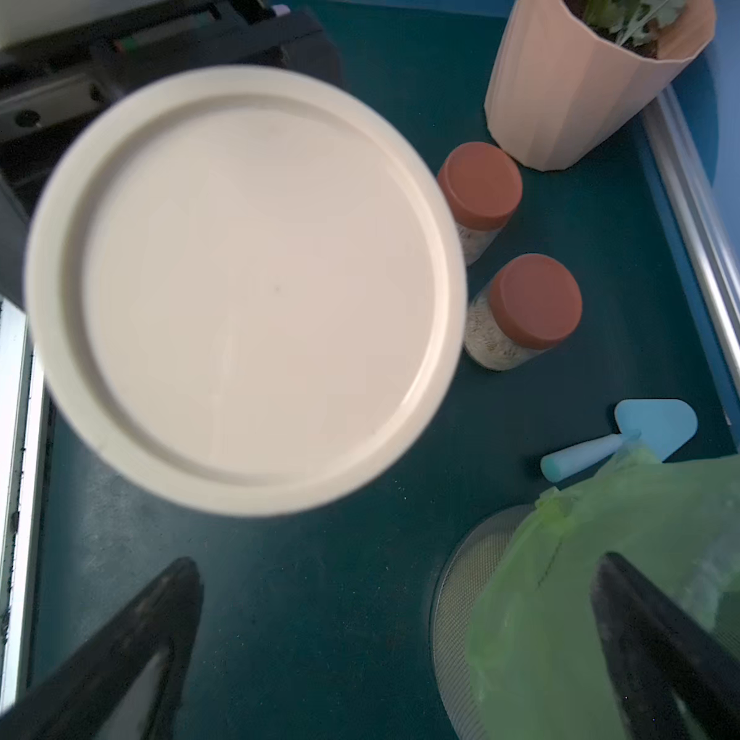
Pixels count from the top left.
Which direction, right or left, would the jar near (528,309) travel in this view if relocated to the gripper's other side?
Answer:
Left.
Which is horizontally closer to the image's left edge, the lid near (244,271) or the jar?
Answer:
The lid.
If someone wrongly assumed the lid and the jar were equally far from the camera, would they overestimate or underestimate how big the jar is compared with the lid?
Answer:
Underestimate.
